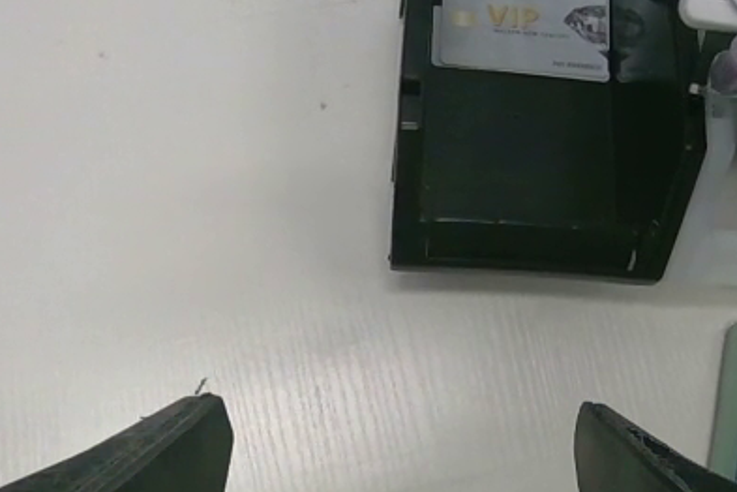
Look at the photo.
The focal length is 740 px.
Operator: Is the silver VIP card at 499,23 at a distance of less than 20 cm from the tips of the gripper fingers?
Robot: No
